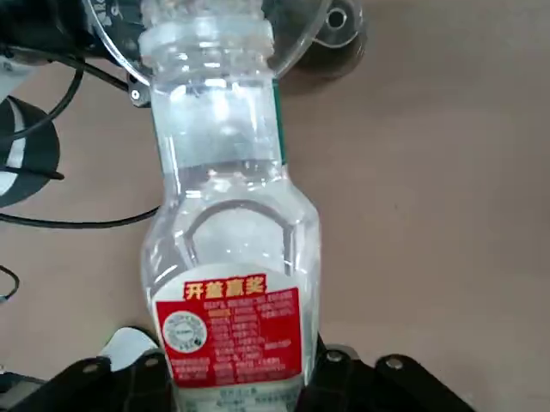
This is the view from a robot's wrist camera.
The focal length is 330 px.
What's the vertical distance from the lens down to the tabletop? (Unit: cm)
The camera is 51 cm above the tabletop.
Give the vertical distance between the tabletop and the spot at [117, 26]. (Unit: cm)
Measured up from the tabletop, the spot at [117, 26] is at 35 cm.
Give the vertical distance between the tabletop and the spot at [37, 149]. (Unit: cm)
The spot at [37, 149] is 29 cm above the tabletop.
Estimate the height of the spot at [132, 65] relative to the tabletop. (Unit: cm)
Measured up from the tabletop, the spot at [132, 65] is at 35 cm.
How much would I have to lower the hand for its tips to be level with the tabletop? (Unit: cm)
To bring its tips level with the tabletop, the hand must descend 39 cm.
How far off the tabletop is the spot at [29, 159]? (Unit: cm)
Measured up from the tabletop, the spot at [29, 159] is at 30 cm.
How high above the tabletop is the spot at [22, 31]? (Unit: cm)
Measured up from the tabletop, the spot at [22, 31] is at 35 cm.
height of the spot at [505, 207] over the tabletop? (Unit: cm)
Relative to the tabletop, the height of the spot at [505, 207] is 0 cm.
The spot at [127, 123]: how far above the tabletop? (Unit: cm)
Relative to the tabletop, the height of the spot at [127, 123] is 0 cm.
